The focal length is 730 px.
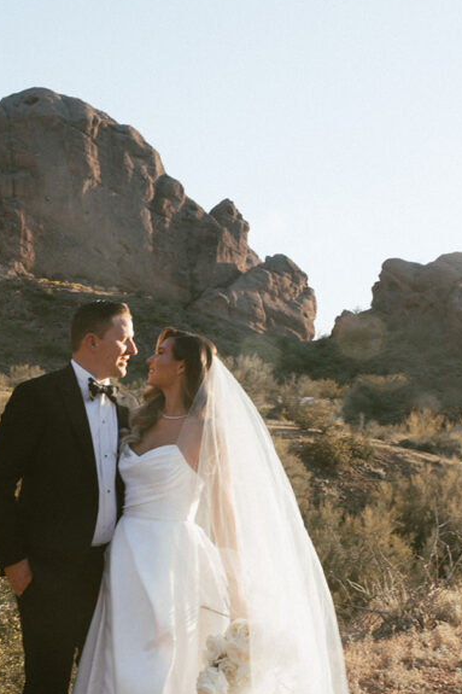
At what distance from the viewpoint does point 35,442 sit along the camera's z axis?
10.2 ft

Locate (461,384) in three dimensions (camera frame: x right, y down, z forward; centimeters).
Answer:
(1380, 225, 4563)

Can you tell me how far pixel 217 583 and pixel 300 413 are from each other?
19.2m

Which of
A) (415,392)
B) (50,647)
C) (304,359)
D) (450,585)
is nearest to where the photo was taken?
(50,647)

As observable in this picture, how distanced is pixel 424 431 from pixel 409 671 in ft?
69.8

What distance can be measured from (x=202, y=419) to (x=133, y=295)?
164ft

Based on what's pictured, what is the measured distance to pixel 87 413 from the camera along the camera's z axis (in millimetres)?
3226

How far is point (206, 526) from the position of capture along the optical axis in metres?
3.19

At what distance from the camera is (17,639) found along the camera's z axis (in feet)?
19.9

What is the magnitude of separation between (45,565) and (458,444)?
71.1ft

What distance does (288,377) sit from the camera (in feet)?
147

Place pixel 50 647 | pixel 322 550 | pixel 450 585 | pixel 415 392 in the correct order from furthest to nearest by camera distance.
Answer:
pixel 415 392
pixel 322 550
pixel 450 585
pixel 50 647

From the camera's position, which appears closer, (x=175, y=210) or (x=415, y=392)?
(x=415, y=392)

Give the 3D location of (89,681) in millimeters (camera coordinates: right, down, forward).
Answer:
(-603, 1425, 3082)

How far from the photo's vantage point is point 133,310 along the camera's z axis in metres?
45.6

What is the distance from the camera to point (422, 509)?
16.1 metres

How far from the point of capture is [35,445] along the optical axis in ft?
10.2

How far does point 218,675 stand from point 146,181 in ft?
226

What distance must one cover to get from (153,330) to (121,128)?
1353 inches

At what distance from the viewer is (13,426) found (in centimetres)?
308

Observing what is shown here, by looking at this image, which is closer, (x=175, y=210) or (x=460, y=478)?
(x=460, y=478)

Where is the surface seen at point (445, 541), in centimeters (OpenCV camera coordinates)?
(426, 388, 1510)

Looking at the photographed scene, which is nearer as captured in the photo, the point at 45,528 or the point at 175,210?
the point at 45,528
